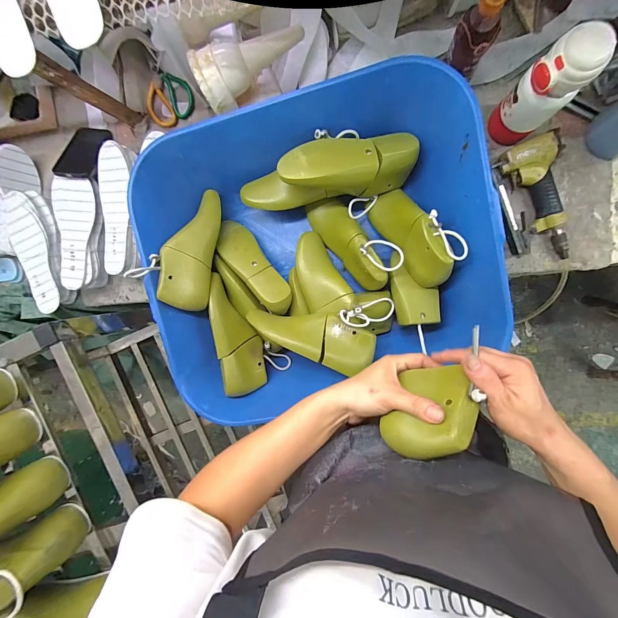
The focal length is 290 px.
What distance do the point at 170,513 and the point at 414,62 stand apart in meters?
0.644

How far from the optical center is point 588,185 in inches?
21.92

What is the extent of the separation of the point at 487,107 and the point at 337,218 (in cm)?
37.4

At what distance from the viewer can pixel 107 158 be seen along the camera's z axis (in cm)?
60.3

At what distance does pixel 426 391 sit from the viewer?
0.317 metres

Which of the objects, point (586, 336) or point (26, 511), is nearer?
point (26, 511)

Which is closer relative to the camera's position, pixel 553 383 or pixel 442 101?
pixel 442 101

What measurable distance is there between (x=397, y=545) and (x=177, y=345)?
1.556 feet

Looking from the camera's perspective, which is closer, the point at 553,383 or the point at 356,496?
the point at 356,496

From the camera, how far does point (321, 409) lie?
0.341 m

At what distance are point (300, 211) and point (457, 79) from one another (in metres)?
0.330

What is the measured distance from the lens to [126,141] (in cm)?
67.1

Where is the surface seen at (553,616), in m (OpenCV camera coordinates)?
(0.133, 0.167, 0.158)

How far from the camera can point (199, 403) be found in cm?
54.5

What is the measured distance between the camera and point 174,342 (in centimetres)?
54.1

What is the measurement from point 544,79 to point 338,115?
0.294m

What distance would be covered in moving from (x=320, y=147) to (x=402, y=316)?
0.331 m

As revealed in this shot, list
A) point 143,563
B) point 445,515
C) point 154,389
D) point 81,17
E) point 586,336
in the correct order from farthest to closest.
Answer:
point 586,336 > point 154,389 > point 81,17 > point 143,563 > point 445,515

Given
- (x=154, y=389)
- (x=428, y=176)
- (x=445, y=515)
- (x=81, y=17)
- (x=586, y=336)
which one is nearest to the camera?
(x=445, y=515)

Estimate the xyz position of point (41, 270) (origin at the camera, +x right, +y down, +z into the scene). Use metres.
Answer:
(-0.625, -0.090, 0.680)

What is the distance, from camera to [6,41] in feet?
1.140

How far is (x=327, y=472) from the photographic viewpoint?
32.3cm

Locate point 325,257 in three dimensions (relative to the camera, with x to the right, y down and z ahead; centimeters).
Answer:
(3.3, -10.5, 59.0)
